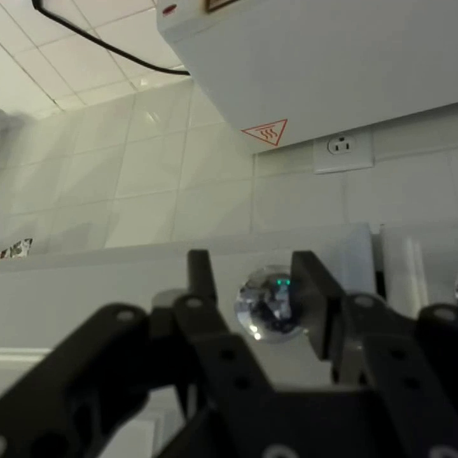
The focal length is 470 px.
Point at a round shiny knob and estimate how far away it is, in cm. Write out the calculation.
Location: (268, 317)
Edges: (255, 271), (277, 341)
Size in the image = sqrt((277 - 255)^2 + (341 - 271)^2) = 73 px
Actual size ≈ 3.0 cm
Distance = focal length * actual size / size in the image = 470 * 3.0 / 73 = 19.3 cm
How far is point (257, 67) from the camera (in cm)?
49.5
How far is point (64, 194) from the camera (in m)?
0.802
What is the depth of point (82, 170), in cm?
80.9
